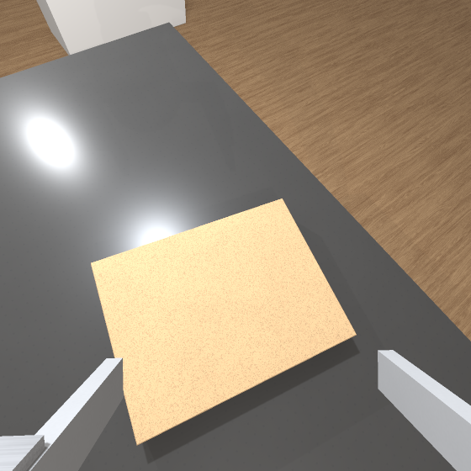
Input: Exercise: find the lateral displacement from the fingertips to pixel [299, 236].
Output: Right by 3.1 inches.
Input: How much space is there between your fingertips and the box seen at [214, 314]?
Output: Roughly 7.3 inches.
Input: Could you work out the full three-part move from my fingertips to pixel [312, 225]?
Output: Right by 4.2 inches / up by 2.7 inches / forward by 10.6 inches.
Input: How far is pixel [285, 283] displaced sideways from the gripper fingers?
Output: Right by 2.2 inches.
